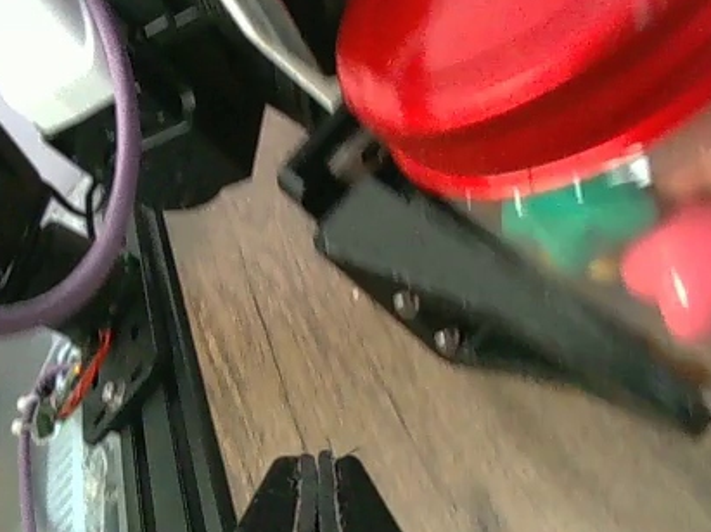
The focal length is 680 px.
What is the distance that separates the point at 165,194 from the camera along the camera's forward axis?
270mm

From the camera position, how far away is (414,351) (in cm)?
23.6

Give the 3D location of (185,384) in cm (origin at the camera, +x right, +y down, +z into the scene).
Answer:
(-8.5, 5.9, 33.3)

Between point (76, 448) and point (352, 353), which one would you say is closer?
point (352, 353)

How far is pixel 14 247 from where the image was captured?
0.354 meters

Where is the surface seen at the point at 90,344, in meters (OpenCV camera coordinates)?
(-0.161, 0.048, 0.399)

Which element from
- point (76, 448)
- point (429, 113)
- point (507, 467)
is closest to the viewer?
point (429, 113)

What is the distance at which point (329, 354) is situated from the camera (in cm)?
26.6

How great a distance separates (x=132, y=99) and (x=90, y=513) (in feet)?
0.735

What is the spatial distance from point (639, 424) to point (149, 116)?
0.185 metres

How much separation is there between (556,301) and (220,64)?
163 millimetres

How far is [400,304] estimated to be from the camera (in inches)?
6.14

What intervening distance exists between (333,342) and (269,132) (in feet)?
0.587

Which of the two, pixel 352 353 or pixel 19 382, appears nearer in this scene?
pixel 352 353

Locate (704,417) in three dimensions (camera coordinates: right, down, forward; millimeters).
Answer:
(63, 27, 127)

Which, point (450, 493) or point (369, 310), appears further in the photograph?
point (369, 310)

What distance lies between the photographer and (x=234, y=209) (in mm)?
386

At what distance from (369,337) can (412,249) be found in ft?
0.382

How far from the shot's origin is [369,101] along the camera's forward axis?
0.296 ft

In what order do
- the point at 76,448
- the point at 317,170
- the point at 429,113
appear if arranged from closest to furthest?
the point at 429,113 < the point at 317,170 < the point at 76,448

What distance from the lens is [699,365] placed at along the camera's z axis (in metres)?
0.123

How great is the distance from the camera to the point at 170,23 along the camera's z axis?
0.704 ft
